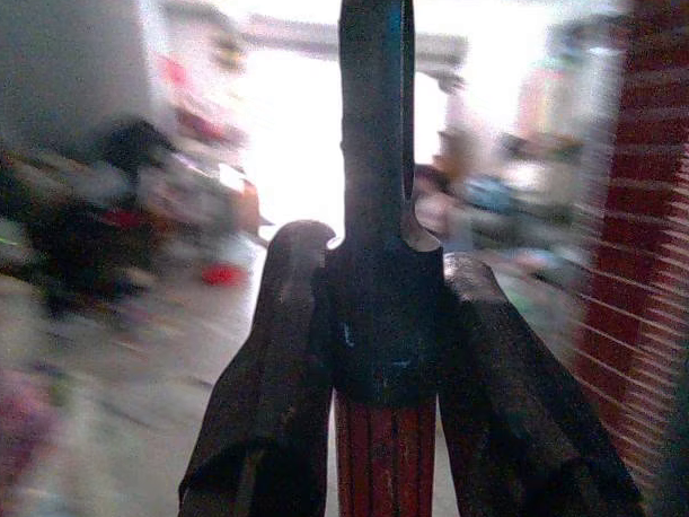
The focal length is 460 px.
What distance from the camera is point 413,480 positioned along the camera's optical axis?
0.093 metres

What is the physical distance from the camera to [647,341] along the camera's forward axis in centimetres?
74.4

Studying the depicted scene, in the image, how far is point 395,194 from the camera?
0.251ft

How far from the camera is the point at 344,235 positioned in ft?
0.260

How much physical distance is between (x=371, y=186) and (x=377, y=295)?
0.73 inches

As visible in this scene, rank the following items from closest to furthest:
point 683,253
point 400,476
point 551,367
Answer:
point 551,367 → point 400,476 → point 683,253

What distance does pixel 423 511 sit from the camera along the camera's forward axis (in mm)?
98

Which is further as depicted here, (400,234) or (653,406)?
(653,406)

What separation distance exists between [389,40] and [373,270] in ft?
0.119

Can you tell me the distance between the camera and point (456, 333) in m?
0.075

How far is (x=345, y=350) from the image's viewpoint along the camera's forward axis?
84 millimetres

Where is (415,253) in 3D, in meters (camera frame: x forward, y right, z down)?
(0.078, 0.012, -0.001)

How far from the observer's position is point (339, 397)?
3.56 inches

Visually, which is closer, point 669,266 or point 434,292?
point 434,292

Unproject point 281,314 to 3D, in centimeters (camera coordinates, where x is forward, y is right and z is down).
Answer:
(7.1, -1.0, 0.9)

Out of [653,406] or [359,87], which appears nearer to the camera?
[359,87]

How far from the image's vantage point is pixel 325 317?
7.4 cm

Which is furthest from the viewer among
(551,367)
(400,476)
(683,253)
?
(683,253)

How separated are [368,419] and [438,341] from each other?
0.067 ft

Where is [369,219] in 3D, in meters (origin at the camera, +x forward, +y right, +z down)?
(0.077, 0.004, -0.007)

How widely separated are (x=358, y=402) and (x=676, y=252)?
2.623 ft

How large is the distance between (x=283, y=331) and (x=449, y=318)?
29mm
